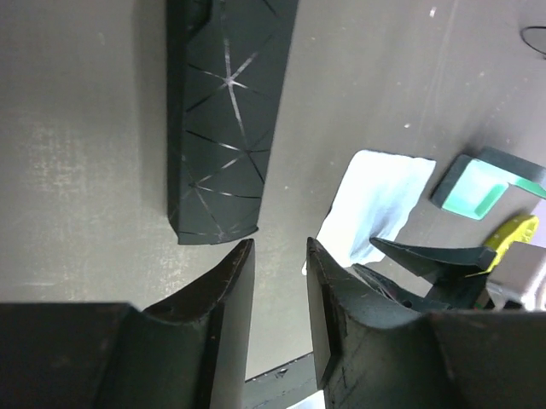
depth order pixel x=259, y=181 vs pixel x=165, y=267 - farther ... Pixel x=165, y=267
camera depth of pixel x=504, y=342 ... 0.03 metres
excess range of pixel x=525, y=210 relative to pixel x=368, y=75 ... 0.42 metres
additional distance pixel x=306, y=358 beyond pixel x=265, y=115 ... 0.28 metres
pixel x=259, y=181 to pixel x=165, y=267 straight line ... 0.10 metres
